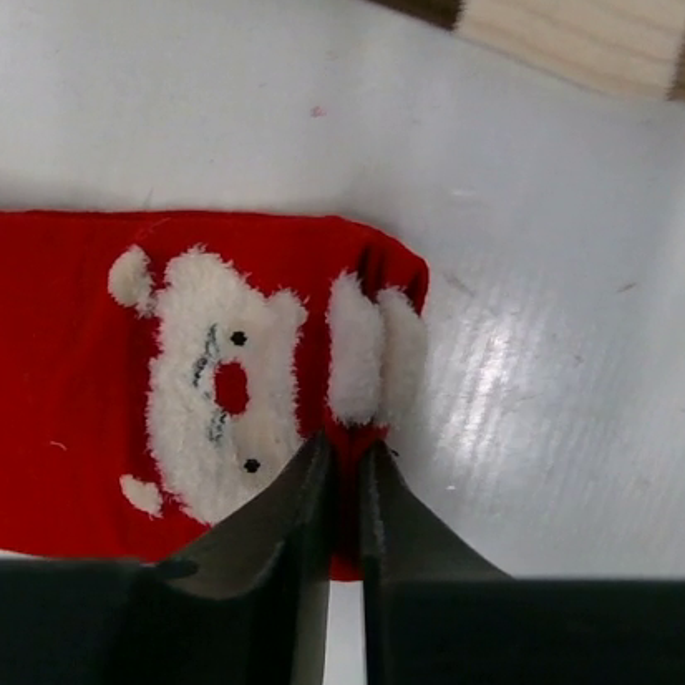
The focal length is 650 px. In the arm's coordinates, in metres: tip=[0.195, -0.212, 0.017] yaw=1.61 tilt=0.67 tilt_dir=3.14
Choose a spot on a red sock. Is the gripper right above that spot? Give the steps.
Red sock: pixel (77, 383)
Spot straight below the gripper: (350, 435)
Error right in the picture ≈ -0.061 m
Error up in the picture ≈ 0.015 m
Picture right, in the arm's axes = (cos(yaw), sin(yaw)) = (cos(1.61), sin(1.61)) = (-0.039, 0.999)
Picture up, in the arm's axes = (-sin(yaw), cos(yaw)) = (-0.999, -0.039)
Move = error right × picture right + error up × picture up = -0.061 × (-0.039, 0.999) + 0.015 × (-0.999, -0.039) = (-0.013, -0.062) m
New position = tip + move = (0.195, -0.212) + (-0.013, -0.062) = (0.182, -0.274) m
Distance to move = √((-0.013)² + (-0.062)²) = 0.063 m
Lined up (within 0.02 m)? 0.063 ≥ 0.02, so no
